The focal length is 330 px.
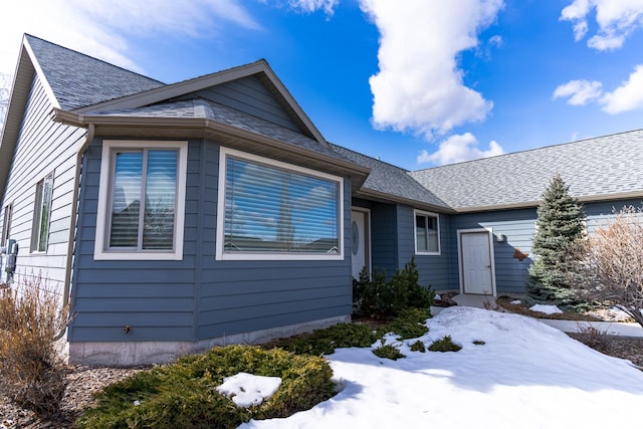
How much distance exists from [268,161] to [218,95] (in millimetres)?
1694

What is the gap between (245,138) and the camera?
4348 millimetres

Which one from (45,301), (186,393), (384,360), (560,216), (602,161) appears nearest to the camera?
(186,393)

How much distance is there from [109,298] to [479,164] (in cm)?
1312

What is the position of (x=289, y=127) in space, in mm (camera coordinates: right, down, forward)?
(-636, -1755, 6566)

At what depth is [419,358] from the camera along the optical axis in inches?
159

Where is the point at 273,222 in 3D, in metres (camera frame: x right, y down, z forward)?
(-0.73, 0.12, 4.99)

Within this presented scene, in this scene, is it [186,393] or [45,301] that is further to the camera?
[45,301]

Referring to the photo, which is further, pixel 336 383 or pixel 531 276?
pixel 531 276

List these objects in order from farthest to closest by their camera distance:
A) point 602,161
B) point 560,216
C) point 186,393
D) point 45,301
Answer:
point 602,161, point 560,216, point 45,301, point 186,393

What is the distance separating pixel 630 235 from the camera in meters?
5.28

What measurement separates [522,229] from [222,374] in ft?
32.2

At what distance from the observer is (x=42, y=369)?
2.62 meters

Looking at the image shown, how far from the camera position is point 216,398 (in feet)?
8.00

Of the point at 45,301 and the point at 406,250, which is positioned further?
the point at 406,250

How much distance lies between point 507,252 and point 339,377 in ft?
28.5

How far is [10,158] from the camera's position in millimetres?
9227

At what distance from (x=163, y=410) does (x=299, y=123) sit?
5424 mm

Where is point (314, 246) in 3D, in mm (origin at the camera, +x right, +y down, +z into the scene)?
(-112, 549, 5586)

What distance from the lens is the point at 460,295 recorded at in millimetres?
10102

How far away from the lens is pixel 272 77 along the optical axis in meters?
6.07

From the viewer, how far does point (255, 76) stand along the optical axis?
610 centimetres

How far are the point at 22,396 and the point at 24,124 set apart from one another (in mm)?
8185
